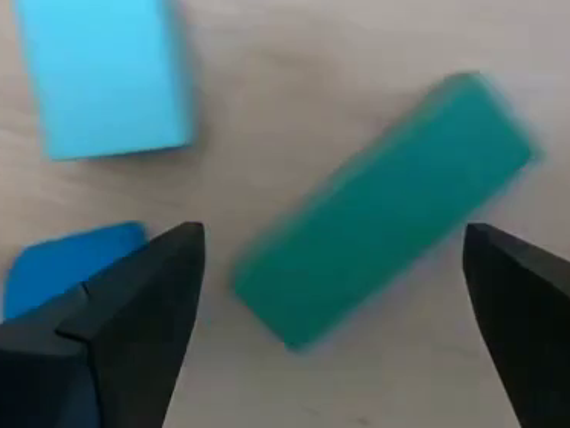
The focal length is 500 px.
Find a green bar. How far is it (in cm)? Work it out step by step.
Position in the image: (384, 208)
Edge pixels: (259, 317), (504, 107)
Span in pixels = √((504 - 259)² + (317 - 107)²) = 323 px
Physical span ≈ 7.5 cm
Depth = focal length · physical span / span in pixels = 500 · 7.5 / 323 = 11.6 cm
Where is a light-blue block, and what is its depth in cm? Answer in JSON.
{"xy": [103, 60], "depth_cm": 10.2}
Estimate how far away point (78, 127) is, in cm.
10.5
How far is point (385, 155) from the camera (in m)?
0.112
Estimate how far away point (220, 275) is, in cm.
12.9
